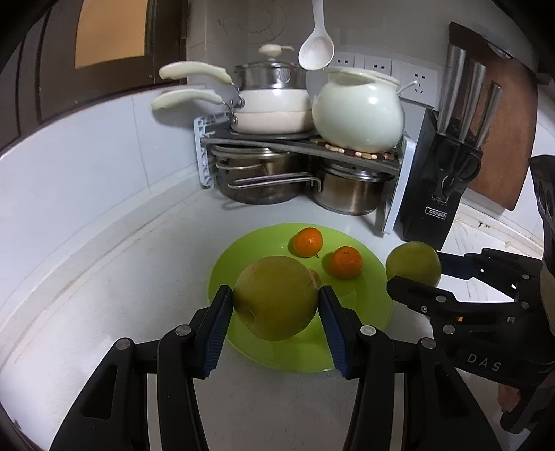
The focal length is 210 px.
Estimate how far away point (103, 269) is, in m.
0.262
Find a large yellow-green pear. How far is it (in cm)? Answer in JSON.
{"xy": [275, 298], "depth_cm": 9.9}
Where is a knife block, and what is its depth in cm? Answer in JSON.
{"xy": [435, 194], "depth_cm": 26.6}
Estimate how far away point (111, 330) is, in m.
0.185
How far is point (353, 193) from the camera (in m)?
0.357
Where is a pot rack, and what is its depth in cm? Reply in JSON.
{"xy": [305, 146], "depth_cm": 31.3}
